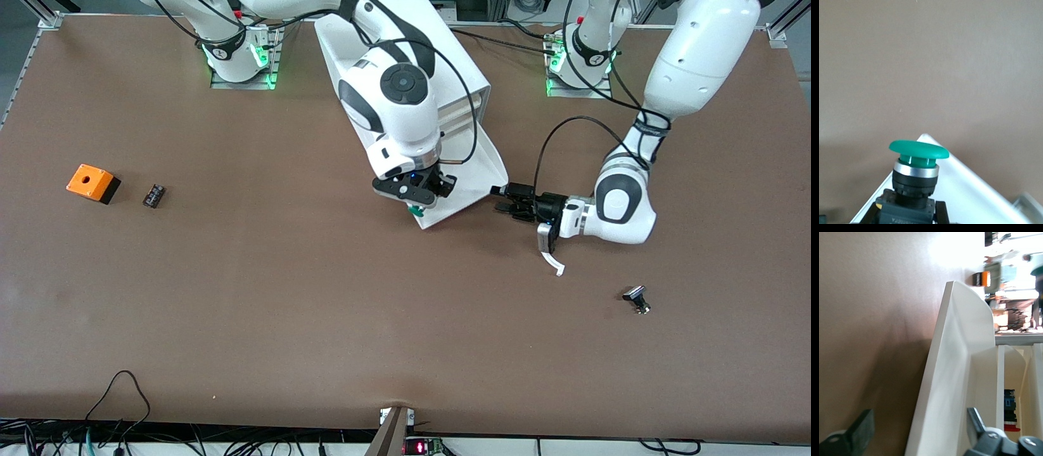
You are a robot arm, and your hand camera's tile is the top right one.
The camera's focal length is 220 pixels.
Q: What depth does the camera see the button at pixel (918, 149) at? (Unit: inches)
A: 5.3in
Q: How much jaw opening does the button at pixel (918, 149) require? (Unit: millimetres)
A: 16mm
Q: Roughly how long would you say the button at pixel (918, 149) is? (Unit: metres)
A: 0.034m
